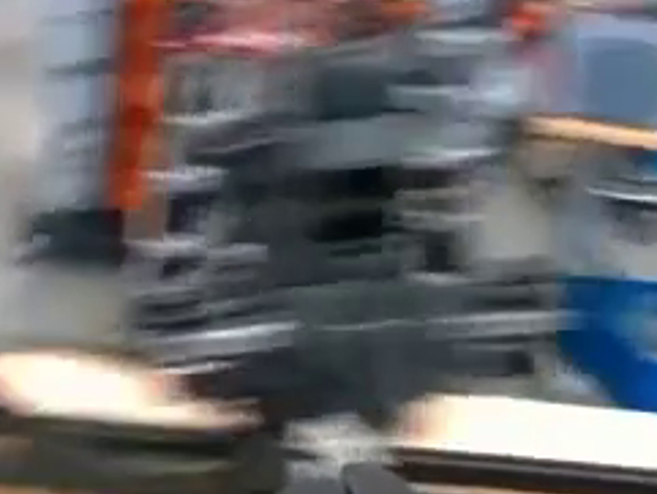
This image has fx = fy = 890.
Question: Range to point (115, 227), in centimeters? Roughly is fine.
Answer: 258 cm.

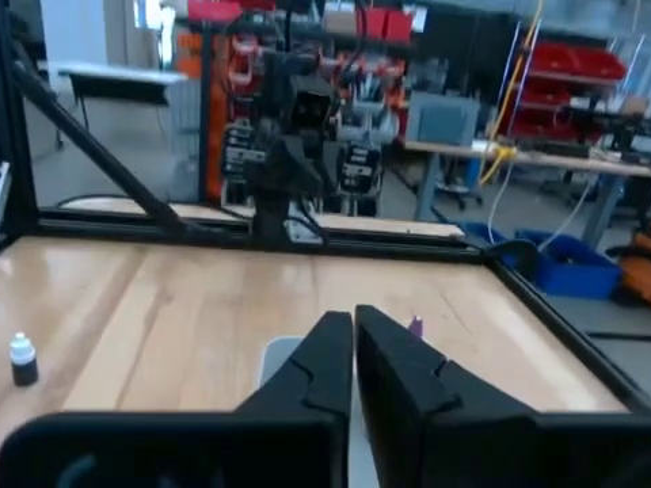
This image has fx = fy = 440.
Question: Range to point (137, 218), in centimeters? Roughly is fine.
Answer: 68 cm.

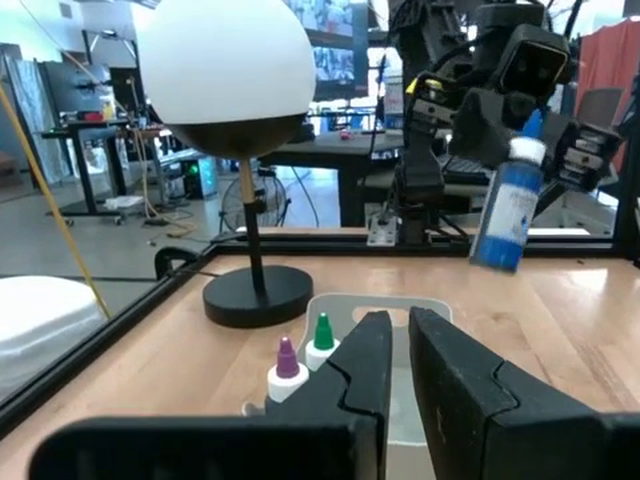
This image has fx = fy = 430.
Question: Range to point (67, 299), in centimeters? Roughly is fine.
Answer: 125 cm.

